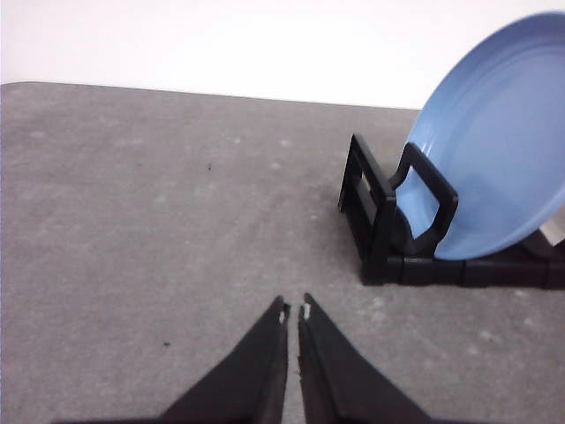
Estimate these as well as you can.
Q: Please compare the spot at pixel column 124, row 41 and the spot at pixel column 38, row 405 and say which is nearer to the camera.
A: the spot at pixel column 38, row 405
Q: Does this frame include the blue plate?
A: yes
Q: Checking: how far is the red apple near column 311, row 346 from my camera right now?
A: I don't see a red apple.
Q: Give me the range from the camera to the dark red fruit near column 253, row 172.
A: I don't see any dark red fruit in this image.
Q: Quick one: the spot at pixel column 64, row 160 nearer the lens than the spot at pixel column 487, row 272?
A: no
